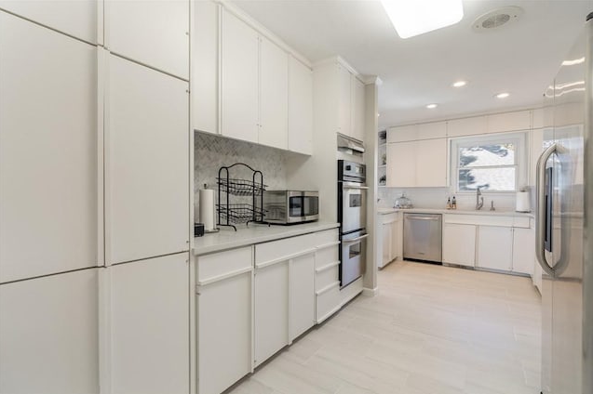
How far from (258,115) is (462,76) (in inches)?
95.5

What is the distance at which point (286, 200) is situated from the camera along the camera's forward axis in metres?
2.32

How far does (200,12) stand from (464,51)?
2.30m

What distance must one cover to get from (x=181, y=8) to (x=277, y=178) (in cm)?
175

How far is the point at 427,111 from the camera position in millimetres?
4352

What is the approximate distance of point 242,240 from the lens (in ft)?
5.42

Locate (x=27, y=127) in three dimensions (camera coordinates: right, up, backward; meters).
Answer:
(-0.90, 0.23, -0.92)

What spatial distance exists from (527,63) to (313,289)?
3.05 meters

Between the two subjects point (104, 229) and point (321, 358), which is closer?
point (104, 229)

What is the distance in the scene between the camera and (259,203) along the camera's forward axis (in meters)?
2.67

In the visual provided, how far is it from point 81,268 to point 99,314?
0.65 ft

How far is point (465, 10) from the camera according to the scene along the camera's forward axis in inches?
77.3

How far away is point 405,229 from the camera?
16.0 ft

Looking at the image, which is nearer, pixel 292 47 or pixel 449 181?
pixel 292 47

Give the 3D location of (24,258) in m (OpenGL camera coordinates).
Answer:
(-0.91, -0.21, -0.92)

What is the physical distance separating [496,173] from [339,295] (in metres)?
3.73

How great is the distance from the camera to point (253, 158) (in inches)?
103

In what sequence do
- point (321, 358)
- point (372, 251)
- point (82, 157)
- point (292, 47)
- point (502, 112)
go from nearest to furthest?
point (82, 157)
point (321, 358)
point (292, 47)
point (372, 251)
point (502, 112)

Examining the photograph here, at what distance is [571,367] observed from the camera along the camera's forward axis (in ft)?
3.52

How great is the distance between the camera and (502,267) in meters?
4.11

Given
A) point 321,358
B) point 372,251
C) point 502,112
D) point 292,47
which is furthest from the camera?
point 502,112

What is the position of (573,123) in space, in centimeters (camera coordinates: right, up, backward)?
(105, 28, -104)
